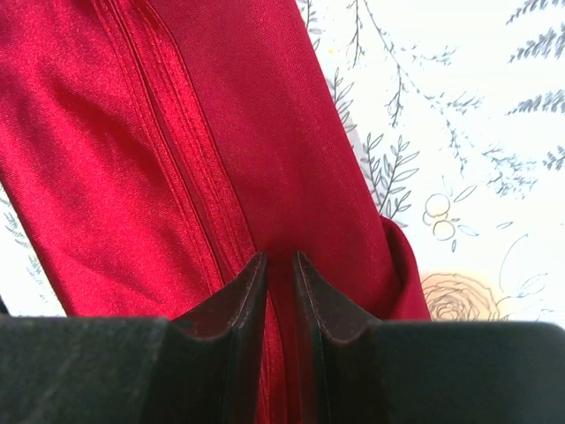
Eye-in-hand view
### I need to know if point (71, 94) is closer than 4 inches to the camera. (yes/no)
no

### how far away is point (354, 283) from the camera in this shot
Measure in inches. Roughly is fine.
~6 inches

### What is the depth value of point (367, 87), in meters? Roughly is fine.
~0.13 meters

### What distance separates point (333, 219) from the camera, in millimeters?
~140 millimeters

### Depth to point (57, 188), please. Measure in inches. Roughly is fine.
~7 inches

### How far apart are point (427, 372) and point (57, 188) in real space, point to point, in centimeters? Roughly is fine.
~18 centimeters

